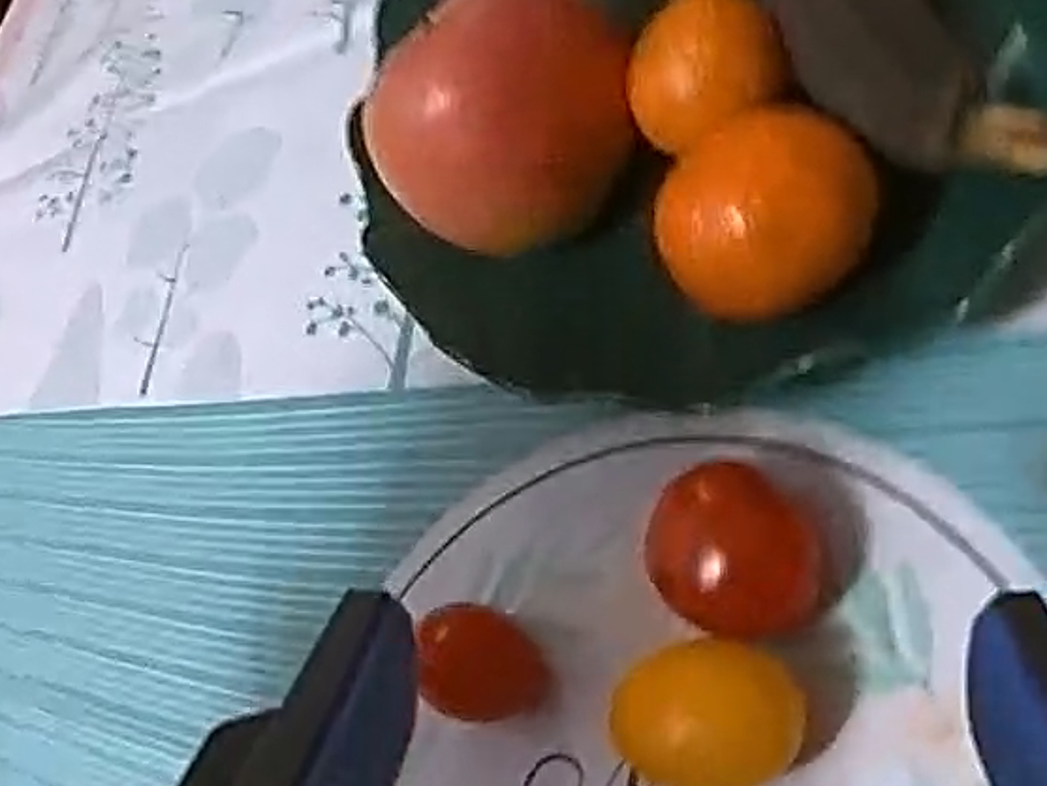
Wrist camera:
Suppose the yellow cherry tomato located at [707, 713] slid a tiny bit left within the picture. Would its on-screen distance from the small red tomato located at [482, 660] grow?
no
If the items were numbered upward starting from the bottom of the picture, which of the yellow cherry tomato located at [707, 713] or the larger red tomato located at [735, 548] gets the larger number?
the larger red tomato
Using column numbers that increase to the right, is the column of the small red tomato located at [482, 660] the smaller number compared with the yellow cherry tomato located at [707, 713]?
yes
